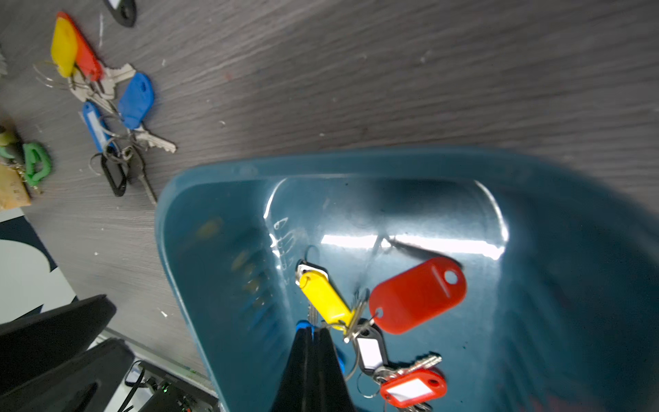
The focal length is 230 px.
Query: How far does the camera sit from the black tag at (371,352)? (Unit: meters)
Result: 0.168 m
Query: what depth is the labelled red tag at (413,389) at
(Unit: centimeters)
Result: 16.2 cm
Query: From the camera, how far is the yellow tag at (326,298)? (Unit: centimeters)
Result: 16.1 cm
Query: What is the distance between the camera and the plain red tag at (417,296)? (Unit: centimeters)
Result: 12.3 cm
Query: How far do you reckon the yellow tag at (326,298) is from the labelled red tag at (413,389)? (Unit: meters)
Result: 0.086 m
